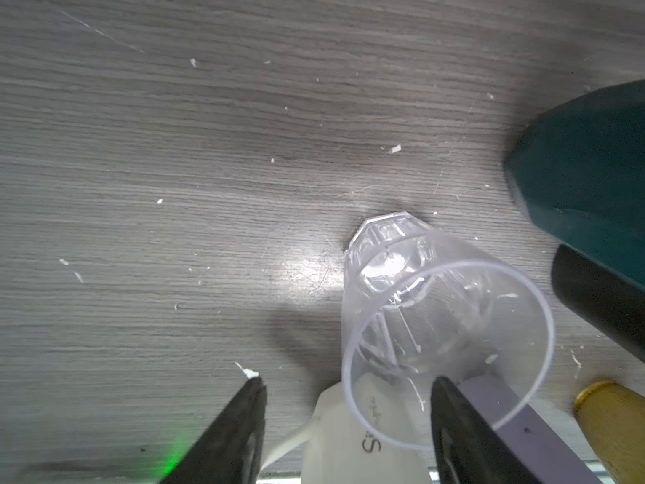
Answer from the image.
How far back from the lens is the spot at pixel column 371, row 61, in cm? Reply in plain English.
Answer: 13.9 centimeters, roughly.
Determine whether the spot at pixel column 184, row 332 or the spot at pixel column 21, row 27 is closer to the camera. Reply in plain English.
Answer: It's the spot at pixel column 21, row 27.
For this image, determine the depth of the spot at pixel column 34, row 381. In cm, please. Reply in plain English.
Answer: Somewhere near 18.8 centimeters.
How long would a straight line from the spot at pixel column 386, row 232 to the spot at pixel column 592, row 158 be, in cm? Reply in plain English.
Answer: Looks like 9.8 centimeters.
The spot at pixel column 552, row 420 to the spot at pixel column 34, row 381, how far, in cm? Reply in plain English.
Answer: It's about 39.1 centimeters.
